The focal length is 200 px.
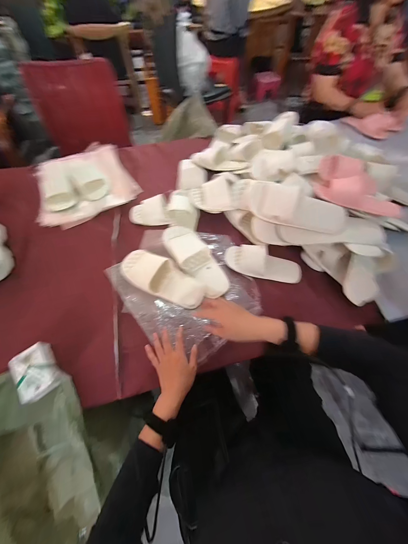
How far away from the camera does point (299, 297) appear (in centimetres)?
59.0

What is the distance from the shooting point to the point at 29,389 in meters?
0.439

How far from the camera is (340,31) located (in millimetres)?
838

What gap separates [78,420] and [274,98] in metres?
2.758

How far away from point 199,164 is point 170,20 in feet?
3.390

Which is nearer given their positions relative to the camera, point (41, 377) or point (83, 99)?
point (41, 377)

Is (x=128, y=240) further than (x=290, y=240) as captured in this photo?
Yes

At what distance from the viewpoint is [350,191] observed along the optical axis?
602mm

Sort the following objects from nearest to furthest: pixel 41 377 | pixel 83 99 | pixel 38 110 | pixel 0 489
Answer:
1. pixel 41 377
2. pixel 0 489
3. pixel 38 110
4. pixel 83 99

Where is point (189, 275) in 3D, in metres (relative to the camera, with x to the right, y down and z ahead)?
(-0.043, 0.009, 0.590)

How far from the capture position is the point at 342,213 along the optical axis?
0.555m

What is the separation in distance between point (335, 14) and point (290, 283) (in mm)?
1151

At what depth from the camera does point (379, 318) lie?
0.556 metres

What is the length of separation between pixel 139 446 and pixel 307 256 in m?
0.623

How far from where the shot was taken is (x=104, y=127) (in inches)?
71.03

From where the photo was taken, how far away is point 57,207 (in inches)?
27.79

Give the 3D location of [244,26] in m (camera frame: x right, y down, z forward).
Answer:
(0.302, -1.820, 1.485)

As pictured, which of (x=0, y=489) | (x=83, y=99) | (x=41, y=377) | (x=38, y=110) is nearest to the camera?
(x=41, y=377)

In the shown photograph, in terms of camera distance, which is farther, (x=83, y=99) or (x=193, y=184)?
(x=83, y=99)

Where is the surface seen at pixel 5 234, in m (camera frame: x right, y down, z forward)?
(-0.635, -0.120, 0.641)

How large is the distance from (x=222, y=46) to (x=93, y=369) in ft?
7.760

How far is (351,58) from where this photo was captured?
0.917m

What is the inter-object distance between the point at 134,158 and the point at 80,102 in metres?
1.380
